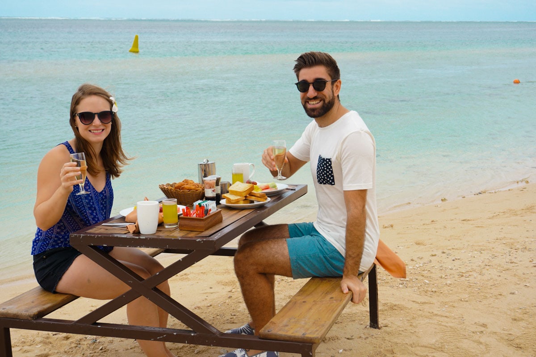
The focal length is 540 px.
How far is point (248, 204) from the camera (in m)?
3.10
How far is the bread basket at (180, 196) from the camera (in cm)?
320.9
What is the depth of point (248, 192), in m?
3.15
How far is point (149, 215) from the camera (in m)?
2.60
